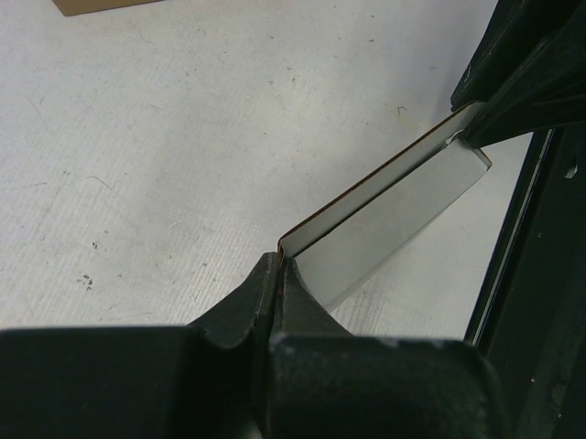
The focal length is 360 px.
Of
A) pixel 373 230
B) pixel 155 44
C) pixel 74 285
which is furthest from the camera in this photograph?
pixel 155 44

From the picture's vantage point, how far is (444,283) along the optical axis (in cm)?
26.5

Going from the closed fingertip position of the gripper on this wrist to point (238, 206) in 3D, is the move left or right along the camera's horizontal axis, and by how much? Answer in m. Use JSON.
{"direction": "left", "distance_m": 0.033}

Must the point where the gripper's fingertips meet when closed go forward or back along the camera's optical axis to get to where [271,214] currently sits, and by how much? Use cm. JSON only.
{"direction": "forward", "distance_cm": 11.5}

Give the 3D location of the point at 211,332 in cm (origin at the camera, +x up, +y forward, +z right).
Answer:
(-2.2, 7.3, -1.6)

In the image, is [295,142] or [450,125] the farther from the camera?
[295,142]

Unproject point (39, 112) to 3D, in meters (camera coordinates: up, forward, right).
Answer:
(0.082, 0.264, -0.187)

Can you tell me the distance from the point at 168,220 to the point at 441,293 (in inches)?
8.11

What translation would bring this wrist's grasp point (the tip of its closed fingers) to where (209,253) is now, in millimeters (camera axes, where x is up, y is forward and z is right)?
(-5, 109, -54)

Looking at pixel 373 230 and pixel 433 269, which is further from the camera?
pixel 433 269

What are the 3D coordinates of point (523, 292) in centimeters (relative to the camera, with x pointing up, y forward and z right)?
(-5.2, 26.7, 17.4)

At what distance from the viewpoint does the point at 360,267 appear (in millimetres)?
156

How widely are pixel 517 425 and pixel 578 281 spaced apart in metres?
0.116

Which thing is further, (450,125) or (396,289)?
(396,289)

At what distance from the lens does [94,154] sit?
26.2 cm

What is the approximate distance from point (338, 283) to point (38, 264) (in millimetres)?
220

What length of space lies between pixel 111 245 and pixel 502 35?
26.0 cm

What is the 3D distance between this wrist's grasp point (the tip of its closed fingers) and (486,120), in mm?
118

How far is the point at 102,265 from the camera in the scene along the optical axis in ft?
0.830

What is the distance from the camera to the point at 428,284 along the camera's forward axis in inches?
10.40

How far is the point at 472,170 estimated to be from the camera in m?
0.181

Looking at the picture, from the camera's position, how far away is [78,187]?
10.19 inches

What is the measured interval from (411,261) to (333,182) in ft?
0.268

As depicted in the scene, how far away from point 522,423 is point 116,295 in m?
0.302

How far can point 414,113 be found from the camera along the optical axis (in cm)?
27.9

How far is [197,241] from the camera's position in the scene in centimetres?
25.9

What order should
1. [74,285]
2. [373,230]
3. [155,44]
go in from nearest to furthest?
[373,230] → [74,285] → [155,44]
